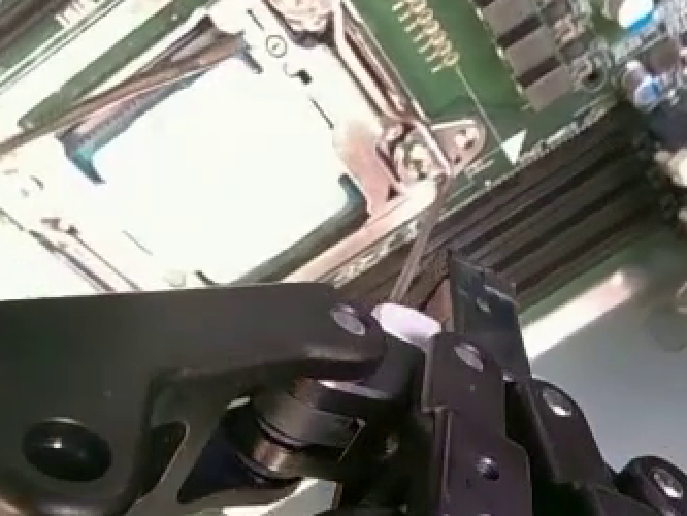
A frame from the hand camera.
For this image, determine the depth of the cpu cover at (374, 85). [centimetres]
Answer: 17.5cm
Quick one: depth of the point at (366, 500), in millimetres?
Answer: 105mm
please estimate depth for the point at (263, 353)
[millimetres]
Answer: 97mm
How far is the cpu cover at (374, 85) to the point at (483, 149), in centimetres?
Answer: 3.4cm
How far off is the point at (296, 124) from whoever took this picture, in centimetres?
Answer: 17.6cm
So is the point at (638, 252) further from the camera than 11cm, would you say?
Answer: Yes
